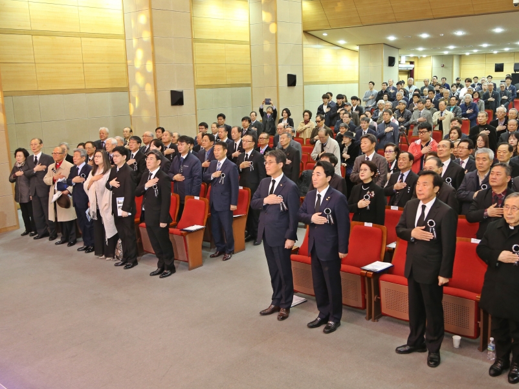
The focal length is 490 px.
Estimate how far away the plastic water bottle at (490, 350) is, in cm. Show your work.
Edges: (490, 336), (491, 360)
Actual size ≈ 19.5 cm
Size in the image = √((491 - 490)² + (360 - 336)²) = 24 px
Distance = focal length · actual size / size in the image = 490 · 19.5 / 24 = 398.1 cm
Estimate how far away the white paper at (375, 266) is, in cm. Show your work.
Edges: (361, 268), (392, 265)
Actual size ≈ 31.4 cm
Size in the image = √((392 - 361)² + (268 - 265)²) = 31 px
Distance = focal length · actual size / size in the image = 490 · 31.4 / 31 = 496.3 cm
